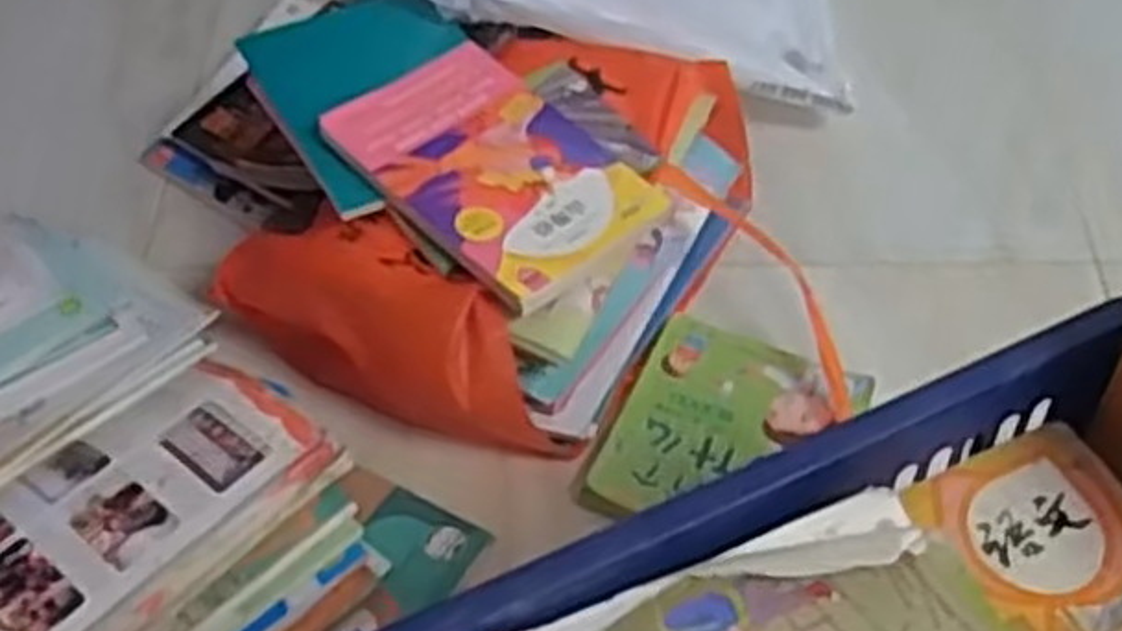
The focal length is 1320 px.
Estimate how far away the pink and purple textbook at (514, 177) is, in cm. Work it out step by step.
Edge pixels: (386, 83), (601, 262)
Real span ≈ 20.4 cm
Apparent span = √((601 − 386)² + (262 − 83)²) = 280 px
Depth = focal length × real span / apparent span = 1320 × 20.4 / 280 = 96.2 cm
